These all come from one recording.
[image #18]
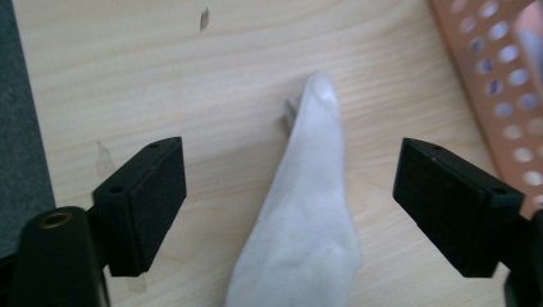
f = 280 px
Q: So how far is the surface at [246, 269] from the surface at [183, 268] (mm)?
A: 36 mm
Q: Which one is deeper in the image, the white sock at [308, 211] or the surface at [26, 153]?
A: The surface at [26, 153]
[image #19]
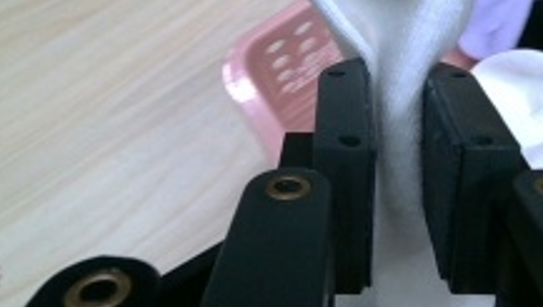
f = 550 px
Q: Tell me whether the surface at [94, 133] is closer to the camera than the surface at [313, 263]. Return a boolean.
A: False
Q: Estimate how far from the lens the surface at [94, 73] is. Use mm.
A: 326 mm
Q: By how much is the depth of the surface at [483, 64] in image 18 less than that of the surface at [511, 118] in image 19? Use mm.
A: 94 mm
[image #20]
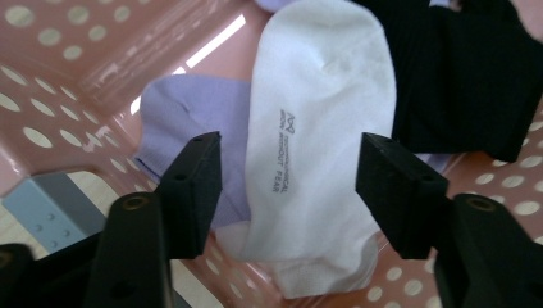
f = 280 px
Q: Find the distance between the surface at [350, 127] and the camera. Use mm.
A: 146 mm
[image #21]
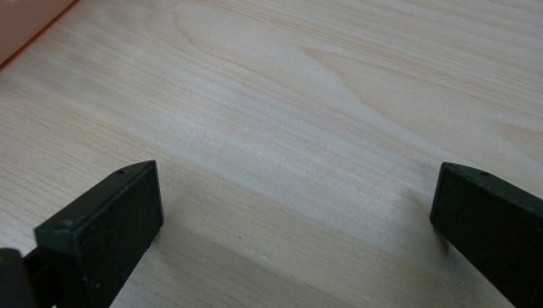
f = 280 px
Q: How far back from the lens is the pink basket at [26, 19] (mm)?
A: 124 mm
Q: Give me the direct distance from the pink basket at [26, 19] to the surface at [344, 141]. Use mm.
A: 150 mm
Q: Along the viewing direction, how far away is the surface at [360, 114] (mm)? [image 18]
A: 187 mm
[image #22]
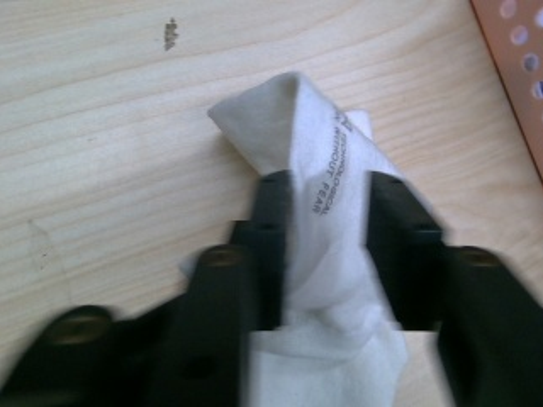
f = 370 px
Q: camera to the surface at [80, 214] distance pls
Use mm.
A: 166 mm
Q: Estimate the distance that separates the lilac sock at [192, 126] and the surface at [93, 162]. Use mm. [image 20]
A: 56 mm
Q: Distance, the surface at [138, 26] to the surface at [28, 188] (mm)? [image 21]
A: 86 mm
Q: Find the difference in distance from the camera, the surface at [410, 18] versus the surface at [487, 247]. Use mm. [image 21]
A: 69 mm
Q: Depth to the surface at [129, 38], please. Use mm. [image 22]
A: 176 mm
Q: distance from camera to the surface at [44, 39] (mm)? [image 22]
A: 172 mm
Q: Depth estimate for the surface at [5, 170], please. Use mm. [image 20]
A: 74 mm
